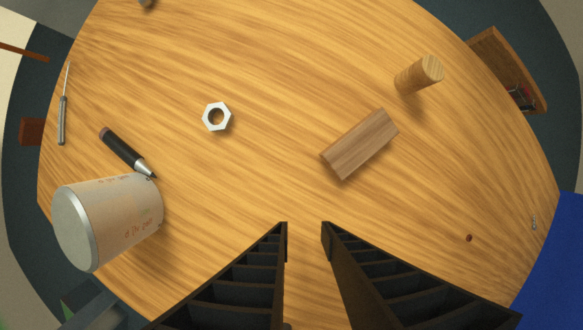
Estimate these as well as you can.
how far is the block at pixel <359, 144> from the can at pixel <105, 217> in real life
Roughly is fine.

22 cm.

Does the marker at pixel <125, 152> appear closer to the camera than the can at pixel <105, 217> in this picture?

No.

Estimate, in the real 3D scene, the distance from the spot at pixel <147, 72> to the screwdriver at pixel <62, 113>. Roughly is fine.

19 cm.

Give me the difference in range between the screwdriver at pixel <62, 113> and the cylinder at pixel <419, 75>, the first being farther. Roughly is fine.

3 cm.

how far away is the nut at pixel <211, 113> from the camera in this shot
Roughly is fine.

19 cm.

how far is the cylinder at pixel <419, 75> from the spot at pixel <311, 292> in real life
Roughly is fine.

25 cm.

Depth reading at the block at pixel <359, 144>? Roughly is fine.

17 cm.

